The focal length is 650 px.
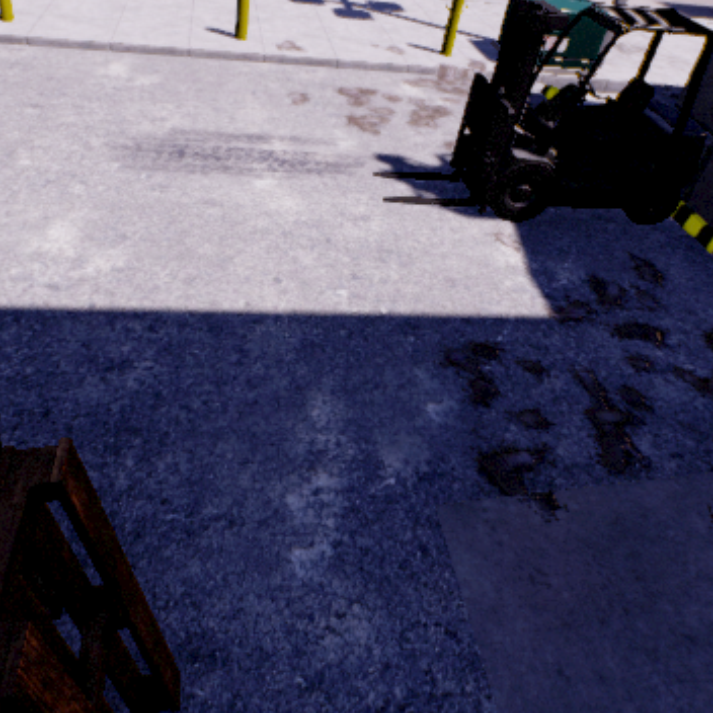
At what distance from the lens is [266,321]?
18.3 ft

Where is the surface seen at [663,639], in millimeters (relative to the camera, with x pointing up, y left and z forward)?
(-1534, -1672, 3981)

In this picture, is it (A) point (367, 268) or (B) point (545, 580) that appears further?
(A) point (367, 268)

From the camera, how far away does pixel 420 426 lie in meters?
5.02

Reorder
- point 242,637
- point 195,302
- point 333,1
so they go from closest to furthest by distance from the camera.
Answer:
1. point 242,637
2. point 195,302
3. point 333,1

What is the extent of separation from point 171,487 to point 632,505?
9.93ft

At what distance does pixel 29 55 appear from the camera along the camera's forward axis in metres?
9.15

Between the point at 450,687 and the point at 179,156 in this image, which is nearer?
the point at 450,687

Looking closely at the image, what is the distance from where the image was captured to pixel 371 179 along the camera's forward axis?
782cm

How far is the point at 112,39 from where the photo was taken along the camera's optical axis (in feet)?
32.0

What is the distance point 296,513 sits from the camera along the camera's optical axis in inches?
169

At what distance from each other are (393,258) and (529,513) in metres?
3.02

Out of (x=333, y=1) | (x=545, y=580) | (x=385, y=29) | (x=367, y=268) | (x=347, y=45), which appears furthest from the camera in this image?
(x=333, y=1)

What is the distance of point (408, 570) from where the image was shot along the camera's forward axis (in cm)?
415

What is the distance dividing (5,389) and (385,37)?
10.2m

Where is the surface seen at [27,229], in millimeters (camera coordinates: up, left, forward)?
(1242, 3230, 5962)

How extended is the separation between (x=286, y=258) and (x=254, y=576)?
3.29m

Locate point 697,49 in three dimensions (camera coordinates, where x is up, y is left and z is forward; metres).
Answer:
(6.80, -7.43, 14.30)

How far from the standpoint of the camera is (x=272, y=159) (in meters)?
7.82

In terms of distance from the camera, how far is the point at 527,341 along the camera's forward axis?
5985mm

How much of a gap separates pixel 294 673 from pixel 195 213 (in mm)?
4610

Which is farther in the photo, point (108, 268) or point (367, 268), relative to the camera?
point (367, 268)

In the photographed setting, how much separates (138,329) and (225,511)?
1865 millimetres
